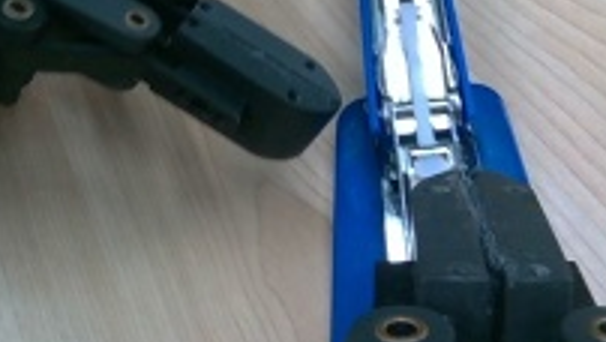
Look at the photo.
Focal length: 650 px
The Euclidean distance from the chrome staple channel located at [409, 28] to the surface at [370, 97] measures 2.3 centimeters.
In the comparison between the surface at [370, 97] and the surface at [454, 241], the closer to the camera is the surface at [454, 241].
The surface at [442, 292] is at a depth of 7.4 centimeters.
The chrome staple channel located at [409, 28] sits 17.1 centimeters from the camera.
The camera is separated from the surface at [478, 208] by 8.8 centimeters.
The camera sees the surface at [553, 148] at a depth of 17.7 centimeters.
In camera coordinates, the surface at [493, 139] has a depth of 16.9 centimeters.
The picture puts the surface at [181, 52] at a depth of 15.2 centimeters.
